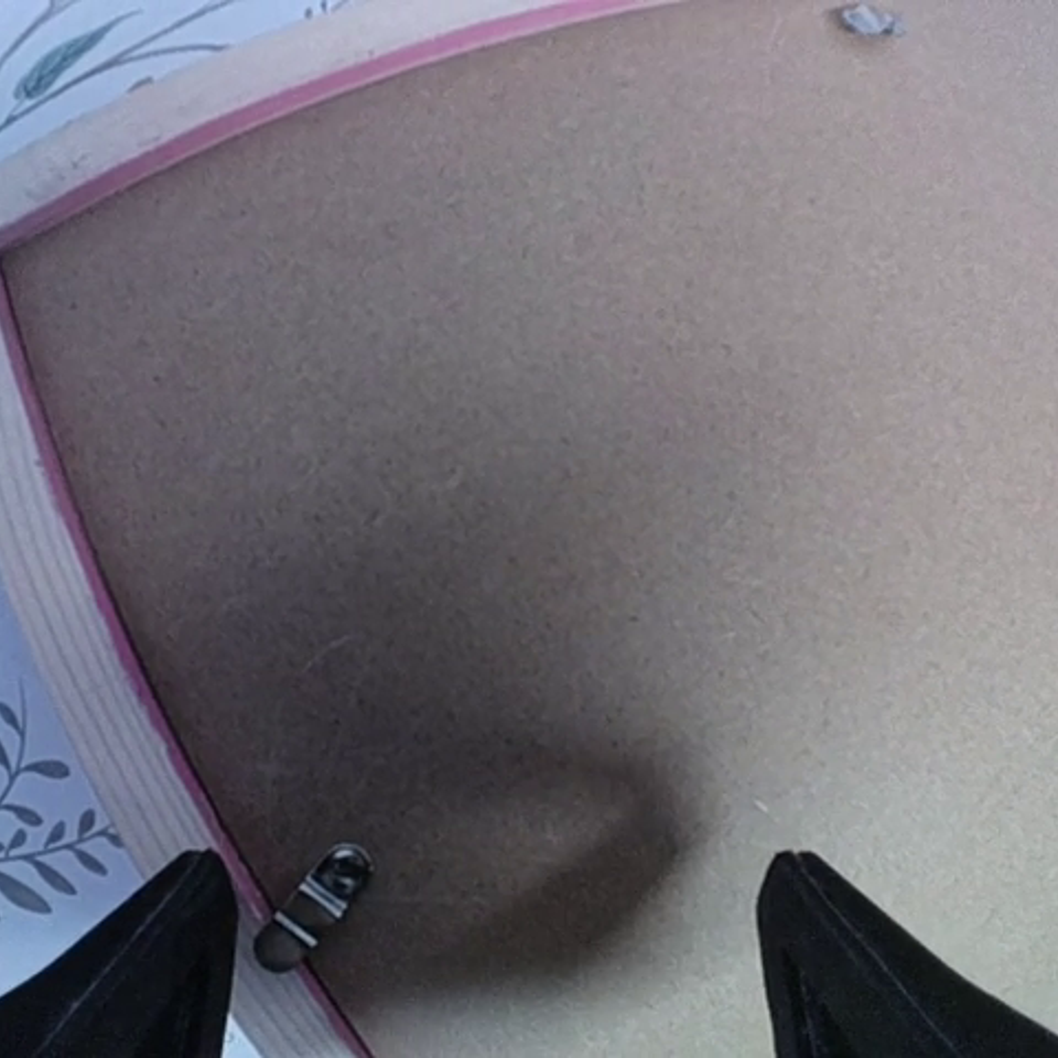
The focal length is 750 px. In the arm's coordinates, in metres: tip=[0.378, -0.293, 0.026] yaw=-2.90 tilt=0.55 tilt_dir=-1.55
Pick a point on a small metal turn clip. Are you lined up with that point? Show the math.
Small metal turn clip: at (329, 891)
Spot straight below the gripper: (486, 860)
Error right in the picture ≈ -0.024 m
Error up in the picture ≈ -0.003 m
Picture right, in the arm's axes = (cos(yaw), sin(yaw)) = (cos(-2.90), sin(-2.90)) = (-0.971, -0.239)
Picture up, in the arm's axes = (-sin(yaw), cos(yaw)) = (0.239, -0.971)
Move = error right * picture right + error up * picture up = -0.024 * (-0.971, -0.239) + (-0.003) * (0.239, -0.971) = (0.023, 0.009) m
Target = tip + move = (0.378, -0.293) + (0.023, 0.009) = (0.401, -0.284) m
Length of the move = sqrt(0.023^2 + 0.009^2) = 0.025 m
Lined up (within 0.02 m)? 0.025 >= 0.02, so no
